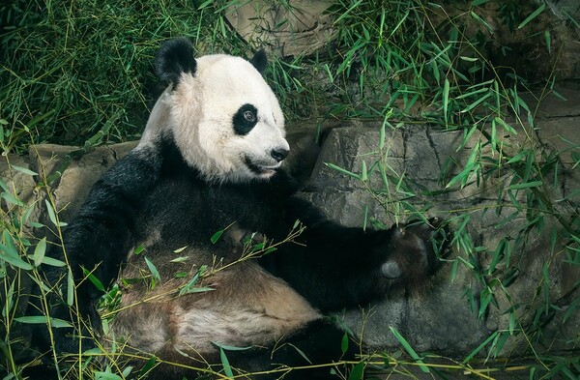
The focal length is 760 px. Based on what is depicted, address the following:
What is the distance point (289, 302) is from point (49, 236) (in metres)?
1.28

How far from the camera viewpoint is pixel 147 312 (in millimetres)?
3191

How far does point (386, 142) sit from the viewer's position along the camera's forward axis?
12.4 feet

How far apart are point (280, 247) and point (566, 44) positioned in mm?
2039

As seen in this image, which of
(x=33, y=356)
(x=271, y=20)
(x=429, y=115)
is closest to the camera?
(x=33, y=356)

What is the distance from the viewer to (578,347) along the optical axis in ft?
10.2

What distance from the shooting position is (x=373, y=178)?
12.3ft

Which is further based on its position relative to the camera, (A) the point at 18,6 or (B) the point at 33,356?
(A) the point at 18,6

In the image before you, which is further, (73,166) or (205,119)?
(73,166)

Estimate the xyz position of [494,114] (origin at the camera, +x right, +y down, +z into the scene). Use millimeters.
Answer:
(974, -359, 3629)

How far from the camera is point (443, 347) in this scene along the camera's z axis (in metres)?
3.58

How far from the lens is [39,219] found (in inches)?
153

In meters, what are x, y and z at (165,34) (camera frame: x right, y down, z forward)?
(-0.73, -0.91, 4.46)

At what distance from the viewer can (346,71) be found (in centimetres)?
445

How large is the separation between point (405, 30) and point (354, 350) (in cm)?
178

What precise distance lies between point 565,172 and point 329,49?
60.4 inches

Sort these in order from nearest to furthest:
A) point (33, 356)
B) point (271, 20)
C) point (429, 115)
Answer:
point (33, 356) < point (429, 115) < point (271, 20)

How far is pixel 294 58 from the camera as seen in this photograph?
448 centimetres

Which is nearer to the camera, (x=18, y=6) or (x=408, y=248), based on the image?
(x=408, y=248)

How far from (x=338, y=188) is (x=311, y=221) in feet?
1.30

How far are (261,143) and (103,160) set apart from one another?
113cm

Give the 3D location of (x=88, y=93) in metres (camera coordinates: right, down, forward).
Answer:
(-1.19, -0.57, 4.48)

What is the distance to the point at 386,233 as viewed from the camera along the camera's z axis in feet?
11.0
